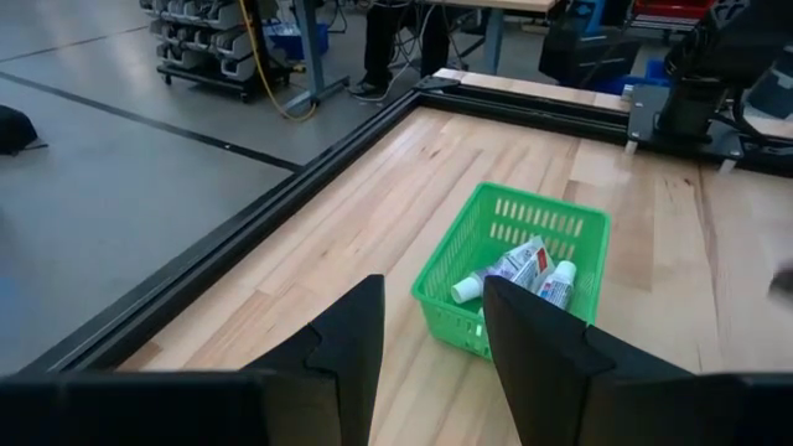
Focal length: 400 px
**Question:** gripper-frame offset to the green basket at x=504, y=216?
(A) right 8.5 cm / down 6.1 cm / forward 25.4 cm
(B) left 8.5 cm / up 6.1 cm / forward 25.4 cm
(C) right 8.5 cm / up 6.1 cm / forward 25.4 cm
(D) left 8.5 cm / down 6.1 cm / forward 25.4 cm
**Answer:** (A) right 8.5 cm / down 6.1 cm / forward 25.4 cm

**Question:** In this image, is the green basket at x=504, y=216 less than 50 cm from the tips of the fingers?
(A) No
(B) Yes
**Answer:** (B) Yes

